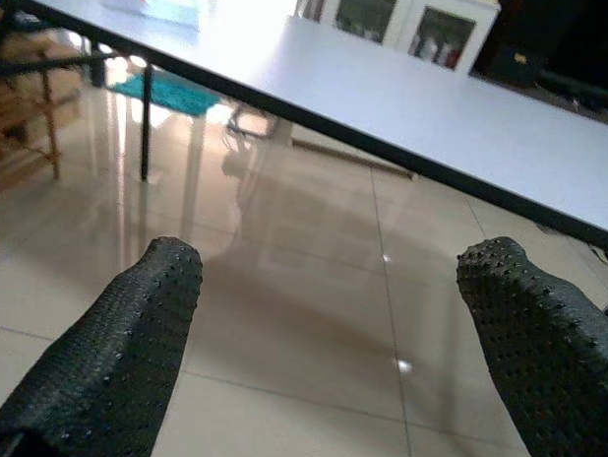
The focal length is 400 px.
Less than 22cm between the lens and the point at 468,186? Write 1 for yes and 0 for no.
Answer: 0
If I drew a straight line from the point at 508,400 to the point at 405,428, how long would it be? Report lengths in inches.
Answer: approx. 38.4in
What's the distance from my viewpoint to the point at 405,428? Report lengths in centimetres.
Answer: approx. 93.6cm
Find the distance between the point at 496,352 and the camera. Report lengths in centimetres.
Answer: approx. 8.8cm
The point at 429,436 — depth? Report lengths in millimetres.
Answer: approx. 935mm
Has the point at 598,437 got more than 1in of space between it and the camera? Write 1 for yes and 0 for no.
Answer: 1
